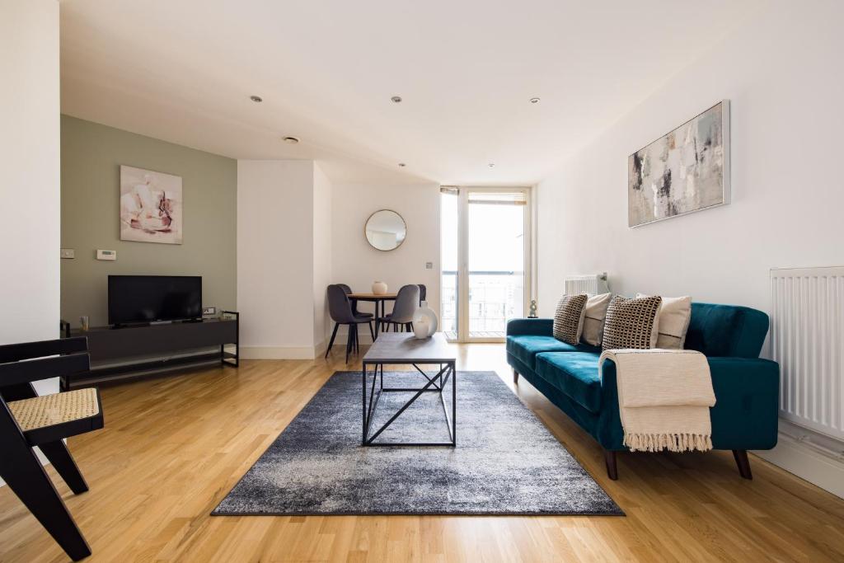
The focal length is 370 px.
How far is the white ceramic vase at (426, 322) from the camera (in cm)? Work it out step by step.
Opposite edges: (424, 301), (424, 339)
Actual size ≈ 28.3 cm
Apparent size = 339 - 301 = 38 px
Depth = focal length · actual size / apparent size = 370 · 28.3 / 38 = 275.6 cm
